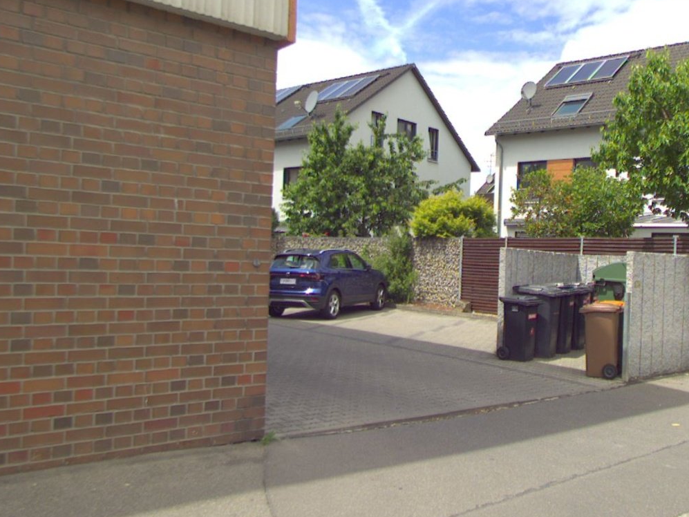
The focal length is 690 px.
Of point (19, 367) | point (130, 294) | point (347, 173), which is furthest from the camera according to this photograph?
point (347, 173)

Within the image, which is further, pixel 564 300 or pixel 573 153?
pixel 573 153

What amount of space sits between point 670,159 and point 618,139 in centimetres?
180

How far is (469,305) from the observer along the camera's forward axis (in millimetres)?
16742

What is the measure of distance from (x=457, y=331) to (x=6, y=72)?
9.96 m

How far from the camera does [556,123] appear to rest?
2666cm

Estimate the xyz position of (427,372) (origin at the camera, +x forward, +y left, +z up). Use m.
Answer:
(8.45, -1.05, -1.37)

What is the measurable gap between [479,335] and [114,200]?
8945 millimetres

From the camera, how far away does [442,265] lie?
17.9 meters

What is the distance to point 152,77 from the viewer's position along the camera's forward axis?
4837mm

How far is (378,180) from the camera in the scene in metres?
25.0

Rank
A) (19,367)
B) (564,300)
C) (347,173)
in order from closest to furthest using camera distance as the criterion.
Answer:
(19,367), (564,300), (347,173)

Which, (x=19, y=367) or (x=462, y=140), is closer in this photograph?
(x=19, y=367)

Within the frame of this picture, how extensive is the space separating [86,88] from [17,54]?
0.41 metres

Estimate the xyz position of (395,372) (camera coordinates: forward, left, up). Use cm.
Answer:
(844, -65, -136)

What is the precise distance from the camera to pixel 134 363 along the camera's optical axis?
15.8ft

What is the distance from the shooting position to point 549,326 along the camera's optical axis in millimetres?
10066

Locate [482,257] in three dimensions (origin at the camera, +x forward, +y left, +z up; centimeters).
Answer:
(1674, -343, 3)

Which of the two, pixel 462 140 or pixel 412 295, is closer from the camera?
pixel 412 295

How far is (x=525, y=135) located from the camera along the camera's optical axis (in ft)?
93.0

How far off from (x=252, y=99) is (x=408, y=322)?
9986mm

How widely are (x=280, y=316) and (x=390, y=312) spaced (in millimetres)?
2957

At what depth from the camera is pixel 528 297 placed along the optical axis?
9.65 m
